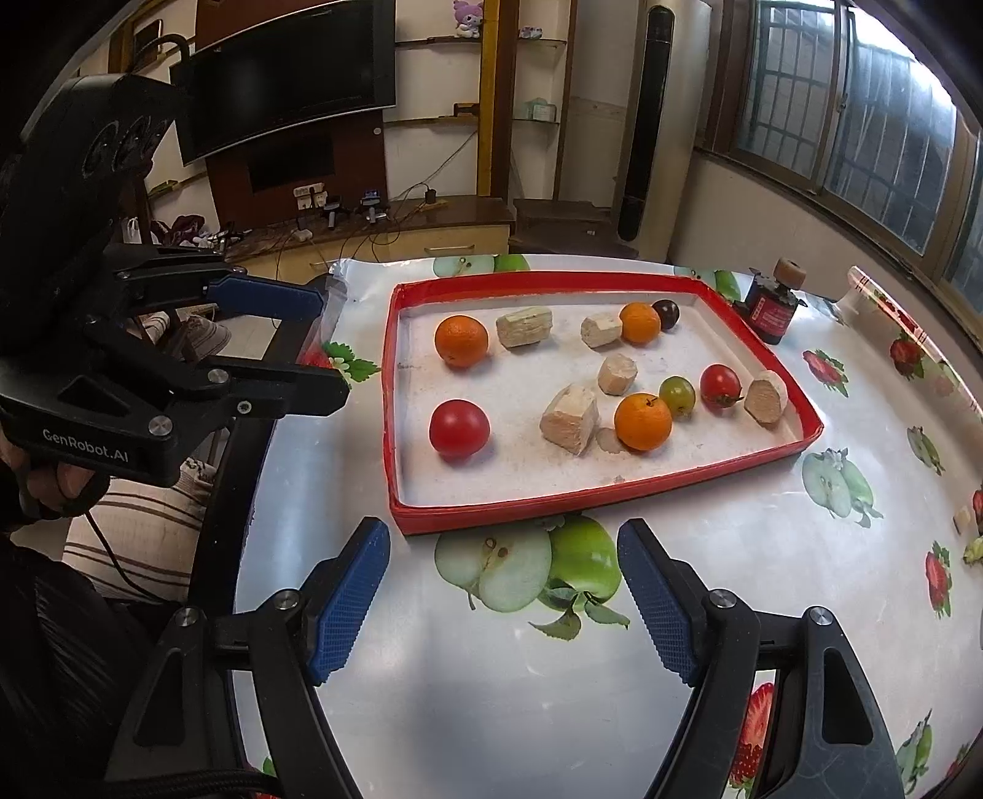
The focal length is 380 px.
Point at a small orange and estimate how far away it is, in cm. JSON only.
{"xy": [643, 420], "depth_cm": 20.5}
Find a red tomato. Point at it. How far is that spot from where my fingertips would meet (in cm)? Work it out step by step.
Where the fingertips would meet: pixel (504, 527), depth ~ 12.9 cm
Red tomato: pixel (459, 425), depth ~ 19.6 cm
Forward = object depth - fingertip depth = 19.6 - 12.9 = 6.7 cm
Right of the fingertips ~ -2.3 cm
Down from the fingertips ~ -3.5 cm
Straight-line distance = sqrt(forward**2 + right**2 + down**2) = sqrt(6.7**2 + (-2.3)**2 + (-3.5)**2) = 7.9 cm
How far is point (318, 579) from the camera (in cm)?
8.1
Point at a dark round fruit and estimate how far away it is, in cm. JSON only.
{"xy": [667, 309], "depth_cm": 29.6}
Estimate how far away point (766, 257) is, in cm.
125.6
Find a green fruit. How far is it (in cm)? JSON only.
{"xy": [585, 556], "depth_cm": 17.9}
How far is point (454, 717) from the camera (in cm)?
12.5
